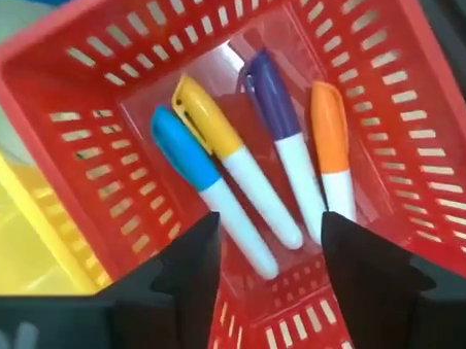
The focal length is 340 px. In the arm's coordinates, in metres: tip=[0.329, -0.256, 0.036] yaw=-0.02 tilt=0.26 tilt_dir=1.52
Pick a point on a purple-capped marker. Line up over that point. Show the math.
Purple-capped marker: at (280, 147)
Where the gripper would land: (263, 201)
Gap right in the picture ~ 0.007 m
Gap up in the picture ~ 0.023 m
Picture right, in the arm's axes = (cos(yaw), sin(yaw)) = (cos(-0.02), sin(-0.02)) = (1.000, -0.020)
Picture up, in the arm's axes = (-sin(yaw), cos(yaw)) = (0.020, 1.000)
Move = gap right * picture right + gap up * picture up = 0.007 * (1.000, -0.020) + 0.023 * (0.020, 1.000) = (0.007, 0.023) m
Target = tip + move = (0.329, -0.256) + (0.007, 0.023) = (0.336, -0.233) m
Length of the move = sqrt(0.007**2 + 0.023**2) = 0.024 m
Lined up already (within 0.02 m)? 0.024 >= 0.02, so no
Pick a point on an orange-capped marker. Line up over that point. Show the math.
Orange-capped marker: at (330, 142)
Where the gripper would land: (263, 201)
Gap right in the picture ~ 0.027 m
Gap up in the picture ~ 0.026 m
Picture right, in the arm's axes = (cos(yaw), sin(yaw)) = (cos(-0.02), sin(-0.02)) = (1.000, -0.020)
Picture up, in the arm's axes = (-sin(yaw), cos(yaw)) = (0.020, 1.000)
Move = gap right * picture right + gap up * picture up = 0.027 * (1.000, -0.020) + 0.026 * (0.020, 1.000) = (0.028, 0.025) m
Target = tip + move = (0.329, -0.256) + (0.028, 0.025) = (0.357, -0.231) m
Length of the move = sqrt(0.028**2 + 0.025**2) = 0.038 m
Lined up already (within 0.02 m)? 0.038 >= 0.02, so no
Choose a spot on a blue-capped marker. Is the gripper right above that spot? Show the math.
Blue-capped marker: at (207, 188)
Where the gripper would land: (263, 201)
Gap right in the picture ~ -0.023 m
Gap up in the picture ~ 0.007 m
Picture right, in the arm's axes = (cos(yaw), sin(yaw)) = (cos(-0.02), sin(-0.02)) = (1.000, -0.020)
Picture up, in the arm's axes = (-sin(yaw), cos(yaw)) = (0.020, 1.000)
Move = gap right * picture right + gap up * picture up = -0.023 * (1.000, -0.020) + 0.007 * (0.020, 1.000) = (-0.023, 0.007) m
Target = tip + move = (0.329, -0.256) + (-0.023, 0.007) = (0.306, -0.249) m
Length of the move = sqrt((-0.023)**2 + 0.007**2) = 0.024 m
Lined up (within 0.02 m)? 0.024 >= 0.02, so no
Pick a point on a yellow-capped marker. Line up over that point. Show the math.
Yellow-capped marker: at (233, 159)
Where the gripper would land: (263, 201)
Gap right in the picture ~ -0.012 m
Gap up in the picture ~ 0.019 m
Picture right, in the arm's axes = (cos(yaw), sin(yaw)) = (cos(-0.02), sin(-0.02)) = (1.000, -0.020)
Picture up, in the arm's axes = (-sin(yaw), cos(yaw)) = (0.020, 1.000)
Move = gap right * picture right + gap up * picture up = -0.012 * (1.000, -0.020) + 0.019 * (0.020, 1.000) = (-0.012, 0.019) m
Target = tip + move = (0.329, -0.256) + (-0.012, 0.019) = (0.317, -0.237) m
Length of the move = sqrt((-0.012)**2 + 0.019**2) = 0.022 m
Lined up already (within 0.02 m)? 0.022 >= 0.02, so no
